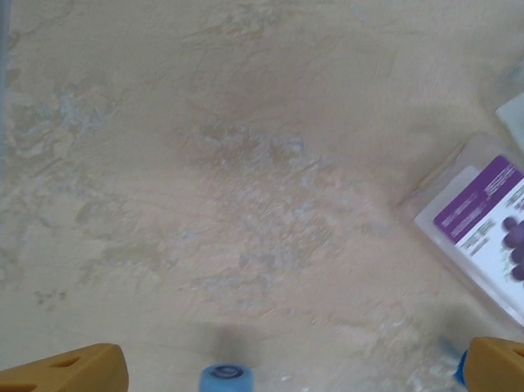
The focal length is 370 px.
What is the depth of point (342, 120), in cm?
24.3
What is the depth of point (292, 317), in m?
0.24
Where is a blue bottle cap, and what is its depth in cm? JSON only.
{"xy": [224, 383], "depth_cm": 20.2}
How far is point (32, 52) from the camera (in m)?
0.27
